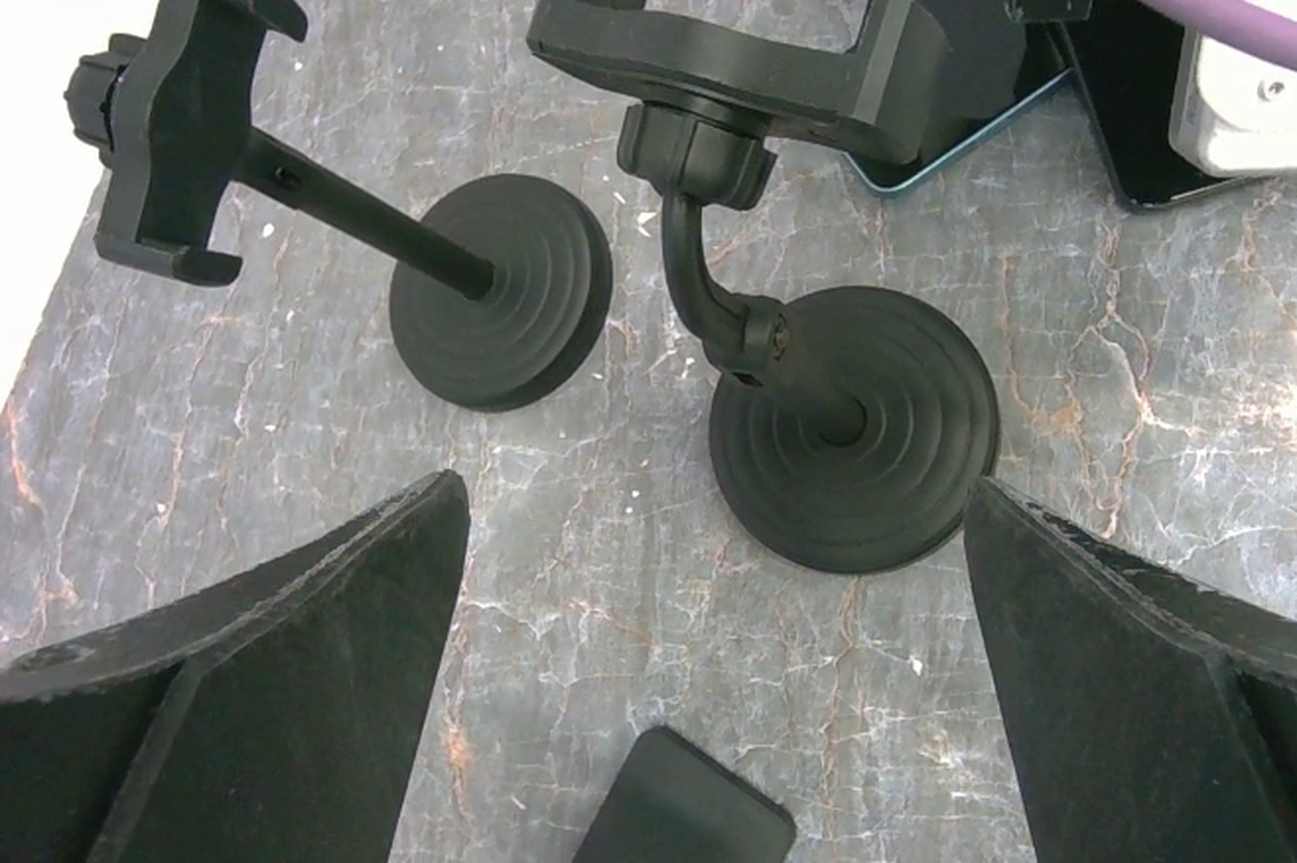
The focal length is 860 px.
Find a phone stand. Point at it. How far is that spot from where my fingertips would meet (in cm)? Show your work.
Where the fingertips would meet: pixel (715, 499), depth: about 14.9 cm
Phone stand: pixel (501, 280), depth: about 38.4 cm
Ahead = object depth - fingertip depth = 38.4 - 14.9 = 23.5 cm
Right of the fingertips: about -9.9 cm
Down from the fingertips: about -6.9 cm
Distance = sqrt(ahead^2 + right^2 + down^2) = sqrt(23.5^2 + (-9.9)^2 + (-6.9)^2) = 26.4 cm
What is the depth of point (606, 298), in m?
0.382
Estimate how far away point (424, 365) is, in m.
0.393
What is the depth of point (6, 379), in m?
0.504
